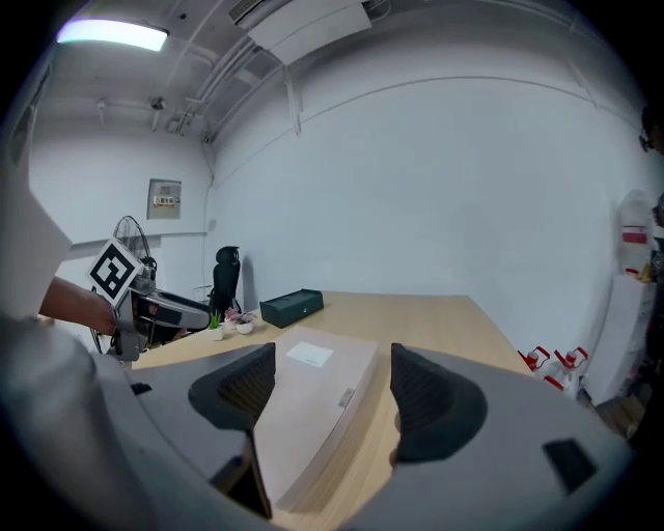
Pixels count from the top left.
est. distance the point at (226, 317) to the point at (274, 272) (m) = 0.859
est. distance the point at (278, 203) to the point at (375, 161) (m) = 0.801
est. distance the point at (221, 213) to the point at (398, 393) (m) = 2.310
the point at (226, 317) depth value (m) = 0.487
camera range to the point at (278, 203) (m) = 1.197
